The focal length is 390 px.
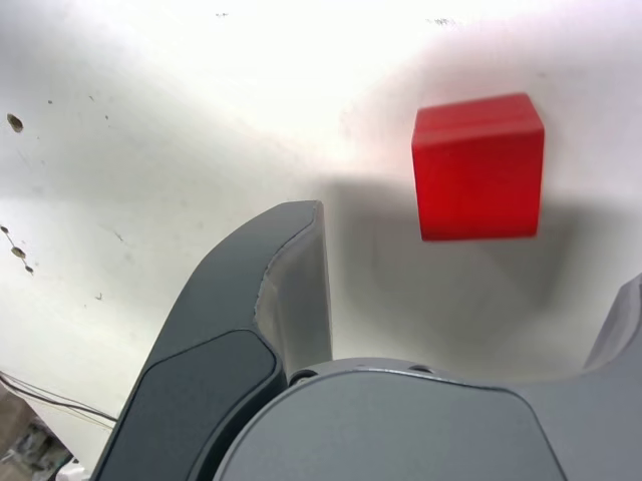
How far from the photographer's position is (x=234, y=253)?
9.7cm

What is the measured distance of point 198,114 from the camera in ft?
0.614

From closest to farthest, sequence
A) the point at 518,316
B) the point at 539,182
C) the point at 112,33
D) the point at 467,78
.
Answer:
the point at 539,182 → the point at 467,78 → the point at 112,33 → the point at 518,316

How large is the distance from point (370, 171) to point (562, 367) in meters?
0.157

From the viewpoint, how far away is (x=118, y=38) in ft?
0.575

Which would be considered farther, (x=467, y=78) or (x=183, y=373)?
(x=467, y=78)

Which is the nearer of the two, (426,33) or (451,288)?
(426,33)

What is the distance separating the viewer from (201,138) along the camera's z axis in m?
0.194

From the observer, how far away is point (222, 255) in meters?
0.097

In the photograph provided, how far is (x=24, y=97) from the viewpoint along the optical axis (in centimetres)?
20.8

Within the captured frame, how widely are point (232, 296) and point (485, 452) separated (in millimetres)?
55

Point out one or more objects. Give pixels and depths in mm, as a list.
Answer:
- red cube [478,166]: 129 mm

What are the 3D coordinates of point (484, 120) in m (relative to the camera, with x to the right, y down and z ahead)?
(0.056, -0.041, 0.131)

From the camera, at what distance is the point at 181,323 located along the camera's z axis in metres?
0.080

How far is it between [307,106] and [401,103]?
40 mm

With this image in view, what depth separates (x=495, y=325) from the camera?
213mm

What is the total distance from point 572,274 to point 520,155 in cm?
9.3

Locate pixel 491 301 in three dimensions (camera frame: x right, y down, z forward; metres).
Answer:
(0.091, 0.032, 0.204)
